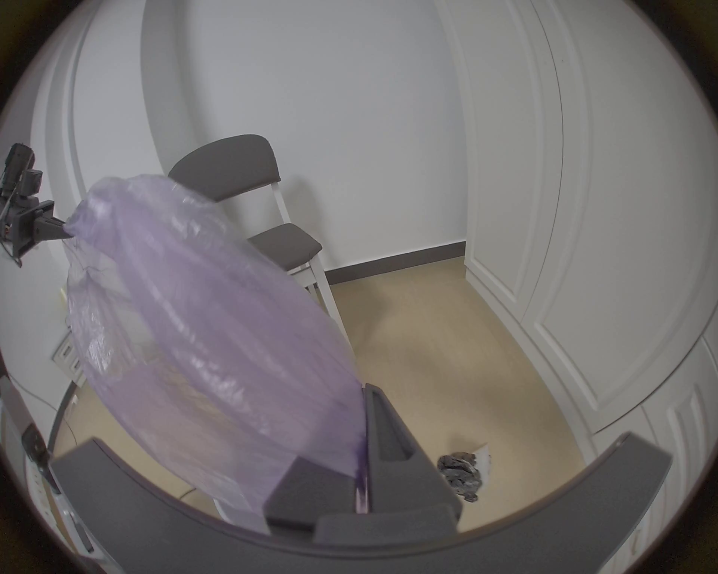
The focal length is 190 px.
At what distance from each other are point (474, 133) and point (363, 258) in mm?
738

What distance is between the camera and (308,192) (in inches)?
31.33

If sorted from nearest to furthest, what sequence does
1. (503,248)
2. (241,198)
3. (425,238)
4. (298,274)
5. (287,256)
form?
(287,256)
(298,274)
(503,248)
(241,198)
(425,238)

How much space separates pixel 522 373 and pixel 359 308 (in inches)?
26.97

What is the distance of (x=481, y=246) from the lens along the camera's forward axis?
662mm

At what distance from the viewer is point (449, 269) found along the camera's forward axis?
3.186ft

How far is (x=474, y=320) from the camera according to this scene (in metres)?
0.677

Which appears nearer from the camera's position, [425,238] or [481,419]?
[481,419]

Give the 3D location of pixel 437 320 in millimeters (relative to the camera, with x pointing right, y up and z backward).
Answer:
(310, -131, -723)

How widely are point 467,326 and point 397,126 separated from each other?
86.1 centimetres

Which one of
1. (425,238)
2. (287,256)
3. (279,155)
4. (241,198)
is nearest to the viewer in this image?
(287,256)

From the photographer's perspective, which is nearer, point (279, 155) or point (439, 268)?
point (279, 155)

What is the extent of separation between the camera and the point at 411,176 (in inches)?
31.08

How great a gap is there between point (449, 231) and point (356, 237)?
1.638ft

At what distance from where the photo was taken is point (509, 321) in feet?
1.914

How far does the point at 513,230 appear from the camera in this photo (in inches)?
18.39

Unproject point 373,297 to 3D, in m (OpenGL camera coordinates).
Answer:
(0.073, -0.048, -0.918)

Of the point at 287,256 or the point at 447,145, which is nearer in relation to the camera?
the point at 287,256

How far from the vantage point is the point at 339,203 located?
0.837 m

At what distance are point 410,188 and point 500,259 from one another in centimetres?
50.5

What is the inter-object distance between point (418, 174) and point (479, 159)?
0.321m

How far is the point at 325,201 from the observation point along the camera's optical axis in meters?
0.828

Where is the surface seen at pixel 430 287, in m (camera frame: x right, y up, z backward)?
(0.344, 0.000, -0.890)
